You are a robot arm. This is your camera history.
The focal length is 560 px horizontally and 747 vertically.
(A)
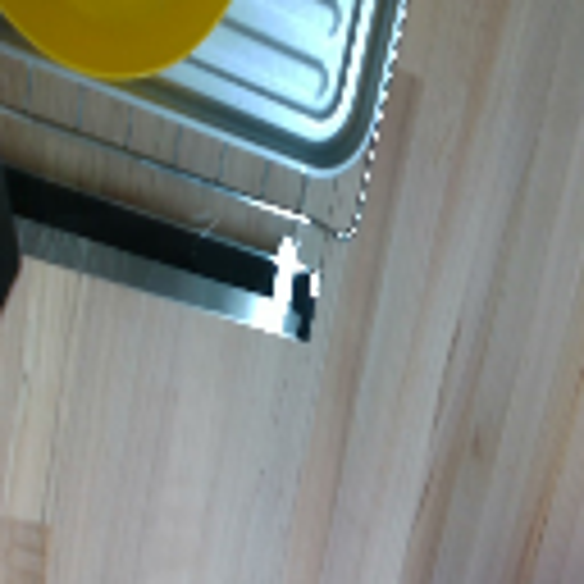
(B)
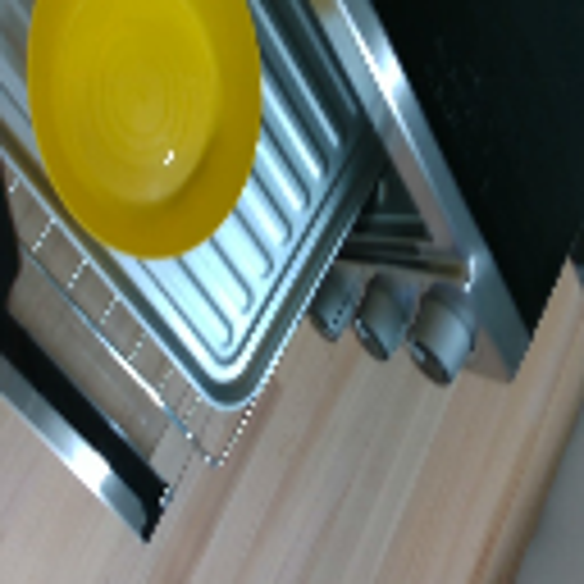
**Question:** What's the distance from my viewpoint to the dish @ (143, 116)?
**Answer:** Somewhere near 34.0 centimeters.

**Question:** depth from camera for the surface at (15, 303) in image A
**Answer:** About 33.2 centimeters from the camera.

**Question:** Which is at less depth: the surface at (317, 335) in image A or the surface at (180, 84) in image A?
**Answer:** The surface at (180, 84) in image A is closer to the camera.

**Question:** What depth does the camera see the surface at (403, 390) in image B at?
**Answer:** Estimated at 56.0 centimeters.

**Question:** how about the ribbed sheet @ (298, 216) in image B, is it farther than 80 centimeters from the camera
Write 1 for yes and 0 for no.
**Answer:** 0

